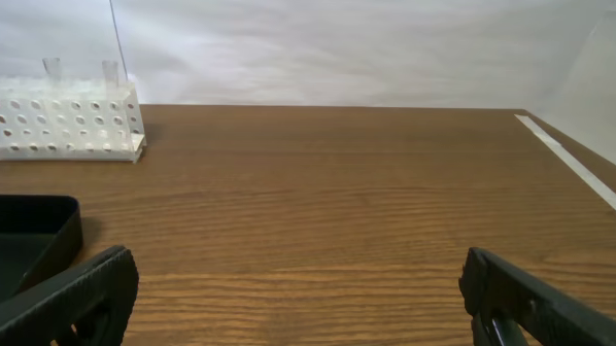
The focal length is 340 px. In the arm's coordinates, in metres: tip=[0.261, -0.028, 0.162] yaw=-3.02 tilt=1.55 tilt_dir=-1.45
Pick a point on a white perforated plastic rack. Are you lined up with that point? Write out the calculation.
White perforated plastic rack: at (44, 118)
Spot straight below the gripper: below the picture
Gap right in the picture ≈ -0.309 m
Gap up in the picture ≈ 0.305 m
Picture right, in the arm's axes = (cos(yaw), sin(yaw)) = (cos(-3.02), sin(-3.02)) = (-0.993, -0.121)
Picture up, in the arm's axes = (-sin(yaw), cos(yaw)) = (0.121, -0.993)
Move = gap right · picture right + gap up · picture up = -0.309 · (-0.993, -0.121) + 0.305 · (0.121, -0.993) = (0.344, -0.265) m
New position = tip + move = (0.261, -0.028) + (0.344, -0.265) = (0.605, -0.293) m
Distance to move = √(0.344² + (-0.265)²) = 0.434 m
Lined up (within 0.02 m)? 0.434 ≥ 0.02, so no
